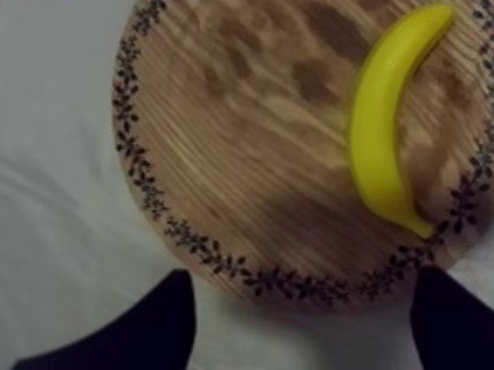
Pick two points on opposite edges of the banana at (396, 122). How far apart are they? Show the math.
Physical size ≈ 13.2 cm
Endpoints: (387, 219), (407, 15)
Apparent size = √((407 − 387)² + (219 − 15)²) = 205 px
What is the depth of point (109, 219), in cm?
38.6
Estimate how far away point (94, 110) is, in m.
0.379
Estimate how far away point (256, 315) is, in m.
0.353
